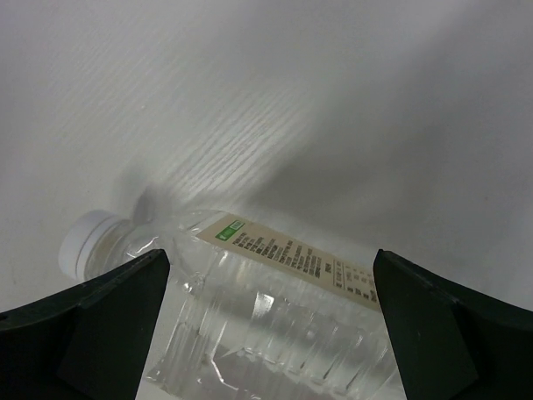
(1) The white cap on the left side of the tool? Answer yes or no.
Solution: yes
(2) How far should I advance the hand so its fingertips are level with the white cap?
Solution: 1.3 cm
